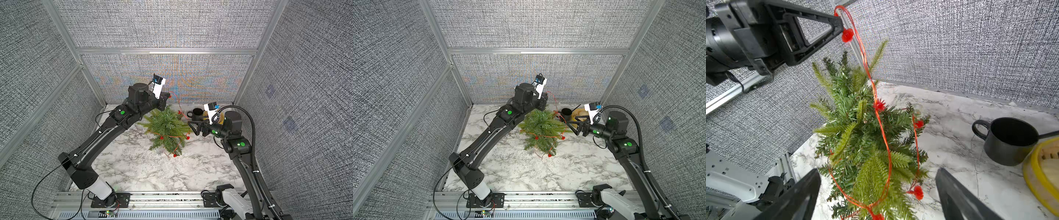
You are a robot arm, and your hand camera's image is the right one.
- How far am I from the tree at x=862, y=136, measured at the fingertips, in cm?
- Approx. 11.8 centimeters.
